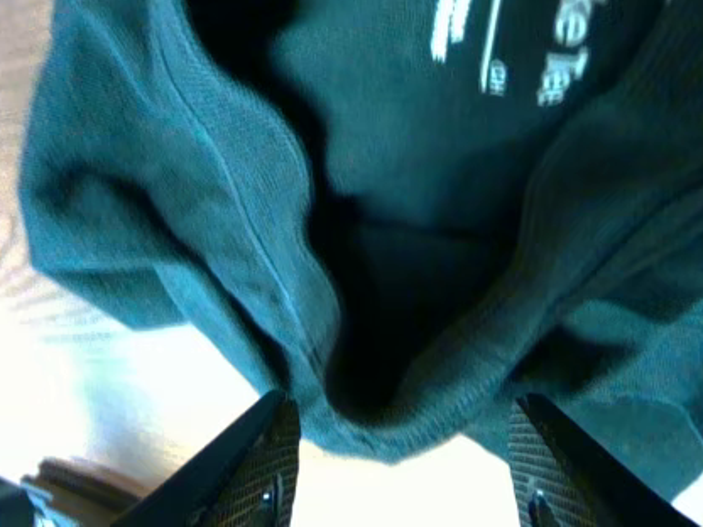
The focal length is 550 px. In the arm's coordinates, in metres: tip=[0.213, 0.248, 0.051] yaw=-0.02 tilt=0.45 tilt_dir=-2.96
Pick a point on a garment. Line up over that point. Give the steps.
Garment: pixel (480, 169)
Where the gripper would land: (440, 357)
Offset right in the image ~ -0.006 m (measured parallel to the ground, though from here the point appears right of the landing spot)
Offset up in the image ~ 0.026 m
Image right, in the arm's axes = (cos(yaw), sin(yaw)) = (cos(-0.02), sin(-0.02)) = (1.000, -0.020)
Image up, in the arm's axes = (-sin(yaw), cos(yaw)) = (0.020, 1.000)
Move = offset right * image right + offset up * image up = -0.006 * (1.000, -0.020) + 0.026 * (0.020, 1.000) = (-0.005, 0.026) m
Target = tip + move = (0.213, 0.248) + (-0.005, 0.026) = (0.208, 0.274) m
Length of the move = sqrt((-0.005)**2 + 0.026**2) = 0.026 m
Lined up before the move (within 0.02 m)? 0.026 >= 0.02, so no
